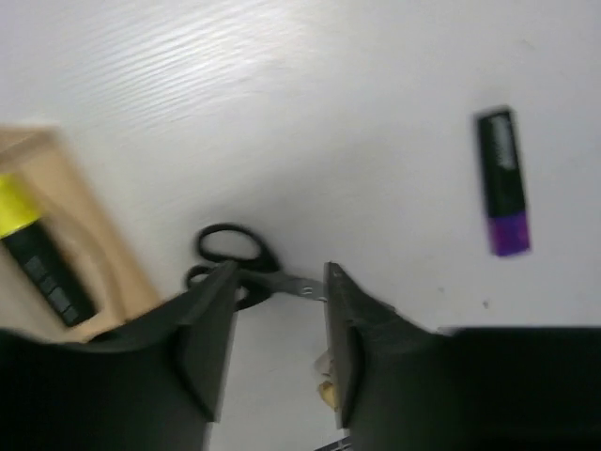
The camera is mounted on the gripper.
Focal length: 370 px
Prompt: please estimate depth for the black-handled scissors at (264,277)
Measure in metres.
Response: Its depth is about 0.260 m.

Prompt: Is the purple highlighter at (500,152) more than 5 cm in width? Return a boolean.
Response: false

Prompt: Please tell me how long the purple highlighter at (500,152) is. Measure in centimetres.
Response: About 10.3 cm.

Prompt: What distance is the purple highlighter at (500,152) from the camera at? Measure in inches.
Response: The camera is 9.5 in from the purple highlighter at (500,152).

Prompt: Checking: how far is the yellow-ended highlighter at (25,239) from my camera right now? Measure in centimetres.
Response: Around 22.5 cm.

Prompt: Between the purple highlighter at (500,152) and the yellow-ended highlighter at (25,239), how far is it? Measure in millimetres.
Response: Around 308 mm.

